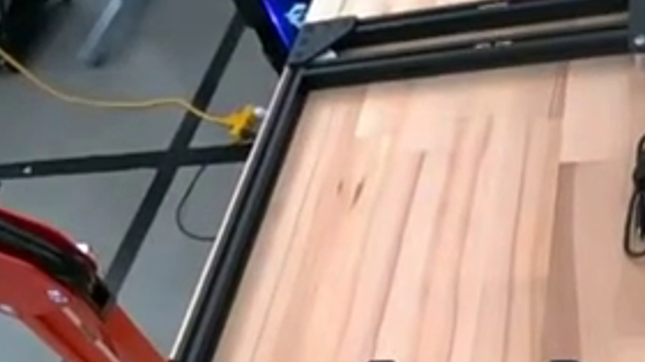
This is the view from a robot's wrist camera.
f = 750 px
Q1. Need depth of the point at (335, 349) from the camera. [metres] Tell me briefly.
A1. Approximately 0.53 metres.

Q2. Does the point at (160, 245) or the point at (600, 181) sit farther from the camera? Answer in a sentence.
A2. The point at (160, 245), it's more distant.

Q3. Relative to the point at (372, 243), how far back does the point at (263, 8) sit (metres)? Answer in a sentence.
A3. The gap is 0.76 metres.

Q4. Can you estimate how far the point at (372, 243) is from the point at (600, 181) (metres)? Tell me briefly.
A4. 0.18 metres or so.

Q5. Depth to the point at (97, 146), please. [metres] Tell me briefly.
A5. Depth: 2.47 metres.

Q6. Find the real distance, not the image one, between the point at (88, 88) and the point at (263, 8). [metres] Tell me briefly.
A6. Just about 1.57 metres.

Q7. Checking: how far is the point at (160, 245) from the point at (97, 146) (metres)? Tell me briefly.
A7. Around 0.58 metres.

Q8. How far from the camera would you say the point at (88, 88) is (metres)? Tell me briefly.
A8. Roughly 2.75 metres from the viewpoint.

